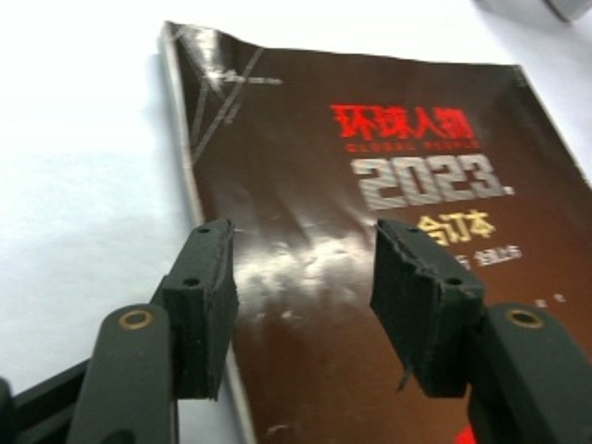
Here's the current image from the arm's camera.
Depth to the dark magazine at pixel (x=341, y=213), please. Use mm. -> ~150 mm
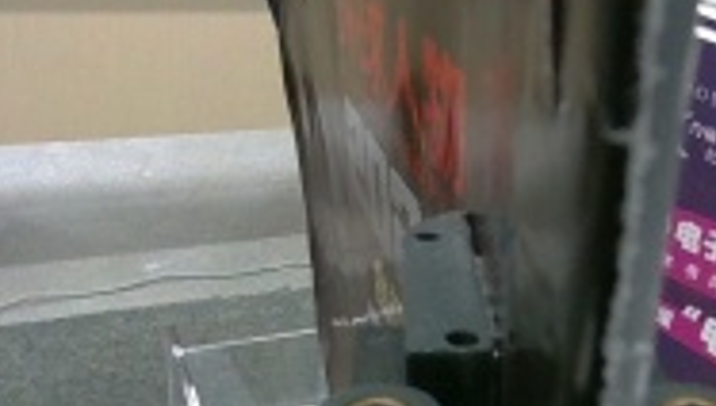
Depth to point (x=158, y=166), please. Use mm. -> ~2163 mm
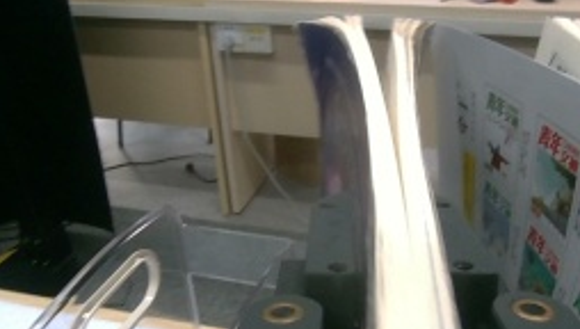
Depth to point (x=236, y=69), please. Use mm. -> ~1521 mm
